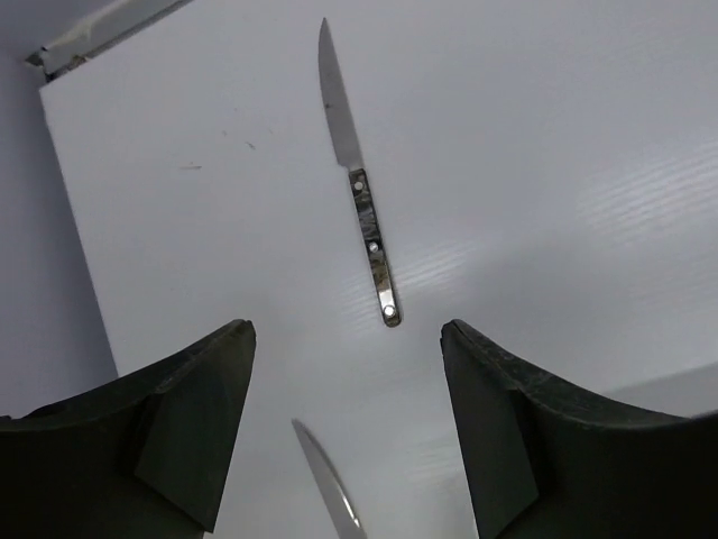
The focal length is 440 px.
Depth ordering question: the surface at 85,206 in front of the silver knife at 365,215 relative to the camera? No.
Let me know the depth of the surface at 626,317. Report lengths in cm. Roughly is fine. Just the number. 28
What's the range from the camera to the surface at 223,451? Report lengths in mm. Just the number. 118
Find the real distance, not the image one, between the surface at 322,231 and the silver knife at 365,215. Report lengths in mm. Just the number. 36
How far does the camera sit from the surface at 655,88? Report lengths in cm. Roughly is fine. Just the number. 28
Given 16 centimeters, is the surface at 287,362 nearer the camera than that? No.
